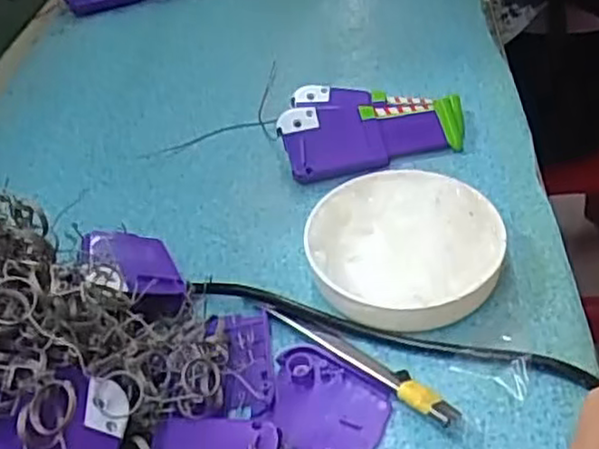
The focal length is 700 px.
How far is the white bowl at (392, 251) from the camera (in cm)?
38.5
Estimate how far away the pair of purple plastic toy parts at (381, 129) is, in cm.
49.2
